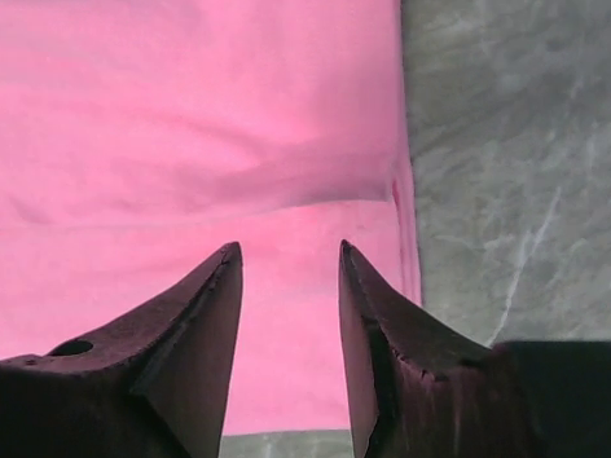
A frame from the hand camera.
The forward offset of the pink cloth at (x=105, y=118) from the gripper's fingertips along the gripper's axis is 7.1 cm.
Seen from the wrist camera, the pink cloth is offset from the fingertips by 7.6 cm to the left.
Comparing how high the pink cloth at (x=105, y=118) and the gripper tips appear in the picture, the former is higher.
